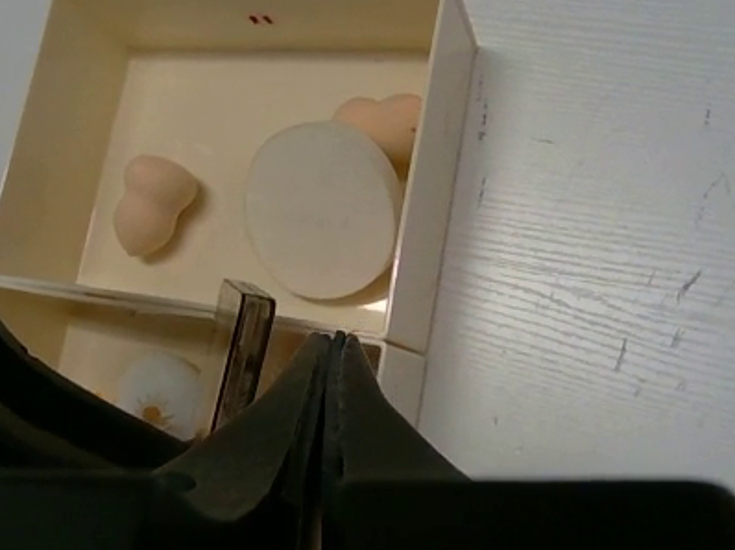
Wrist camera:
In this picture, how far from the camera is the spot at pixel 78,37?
40.6 cm
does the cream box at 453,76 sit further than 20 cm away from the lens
yes
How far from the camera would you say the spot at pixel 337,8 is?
35.8 cm
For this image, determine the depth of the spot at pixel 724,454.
30.6 cm
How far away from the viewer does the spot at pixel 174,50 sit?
43.8 cm
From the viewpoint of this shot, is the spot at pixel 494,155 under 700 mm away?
yes
